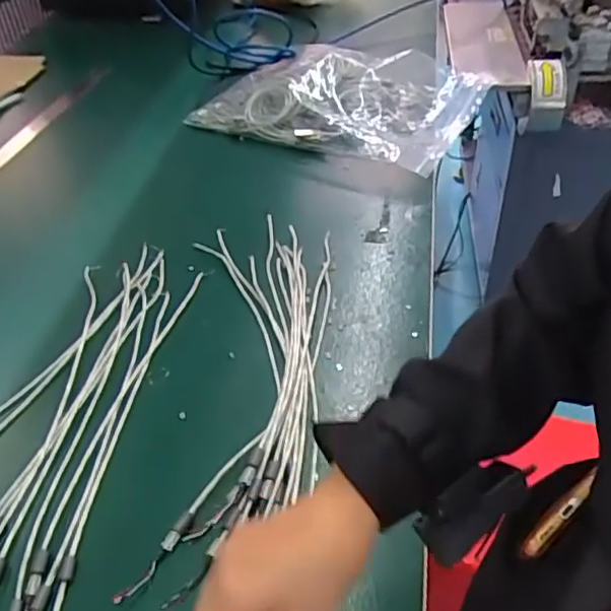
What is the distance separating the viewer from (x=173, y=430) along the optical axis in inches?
25.04

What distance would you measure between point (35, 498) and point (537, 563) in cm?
42.9

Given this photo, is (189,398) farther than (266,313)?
No

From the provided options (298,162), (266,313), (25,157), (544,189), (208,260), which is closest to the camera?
(266,313)

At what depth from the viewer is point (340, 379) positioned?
67.1 cm

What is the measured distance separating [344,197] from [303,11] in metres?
0.818

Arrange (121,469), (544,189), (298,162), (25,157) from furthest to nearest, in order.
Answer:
1. (544,189)
2. (25,157)
3. (298,162)
4. (121,469)

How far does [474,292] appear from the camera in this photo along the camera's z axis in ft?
6.132

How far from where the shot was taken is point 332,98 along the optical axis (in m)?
1.084

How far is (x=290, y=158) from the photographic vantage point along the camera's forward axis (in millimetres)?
1031

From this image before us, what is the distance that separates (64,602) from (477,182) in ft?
5.533

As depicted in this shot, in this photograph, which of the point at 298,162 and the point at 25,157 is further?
the point at 25,157

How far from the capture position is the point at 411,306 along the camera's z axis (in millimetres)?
755

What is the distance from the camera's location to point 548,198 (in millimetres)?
1469

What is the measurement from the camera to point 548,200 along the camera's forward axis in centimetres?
146.4

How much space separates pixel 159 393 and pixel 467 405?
15.65 inches

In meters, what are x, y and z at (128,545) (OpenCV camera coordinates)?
(-0.153, 0.208, 0.543)

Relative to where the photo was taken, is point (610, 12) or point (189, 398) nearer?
point (189, 398)

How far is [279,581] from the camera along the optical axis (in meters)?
0.341

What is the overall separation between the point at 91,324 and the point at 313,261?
0.426 metres

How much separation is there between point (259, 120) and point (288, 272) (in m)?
0.401

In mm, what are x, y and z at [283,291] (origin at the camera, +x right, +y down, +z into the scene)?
(-27, -17, 788)

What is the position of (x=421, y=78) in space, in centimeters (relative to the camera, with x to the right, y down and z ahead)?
(20.5, -40.1, 110.9)
